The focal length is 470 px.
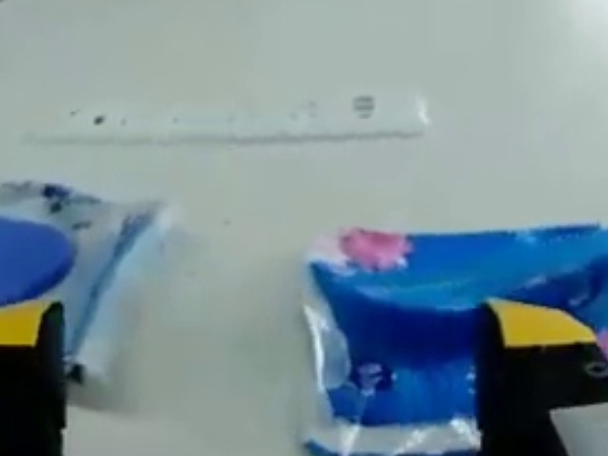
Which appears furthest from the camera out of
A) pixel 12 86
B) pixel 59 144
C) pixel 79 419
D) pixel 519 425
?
pixel 12 86

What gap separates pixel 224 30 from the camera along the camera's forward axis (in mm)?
441

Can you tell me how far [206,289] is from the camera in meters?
0.212

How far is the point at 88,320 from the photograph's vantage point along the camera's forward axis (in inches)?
6.94

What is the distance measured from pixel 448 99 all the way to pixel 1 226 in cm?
29.4

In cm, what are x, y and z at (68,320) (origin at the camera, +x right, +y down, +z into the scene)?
(-9.9, 4.5, 18.6)

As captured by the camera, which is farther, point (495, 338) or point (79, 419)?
point (79, 419)

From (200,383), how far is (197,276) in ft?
0.186

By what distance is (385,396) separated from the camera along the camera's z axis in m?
0.162

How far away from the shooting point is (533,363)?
0.295ft

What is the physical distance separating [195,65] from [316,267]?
0.942ft

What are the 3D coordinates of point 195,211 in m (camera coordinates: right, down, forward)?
(-0.058, -0.008, 0.250)

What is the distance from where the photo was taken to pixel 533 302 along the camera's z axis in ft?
0.516

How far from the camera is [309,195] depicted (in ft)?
0.825

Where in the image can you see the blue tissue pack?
[468, 325]

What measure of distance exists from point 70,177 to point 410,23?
1.073 feet

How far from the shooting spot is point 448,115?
294 mm

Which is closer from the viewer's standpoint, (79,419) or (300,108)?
(79,419)
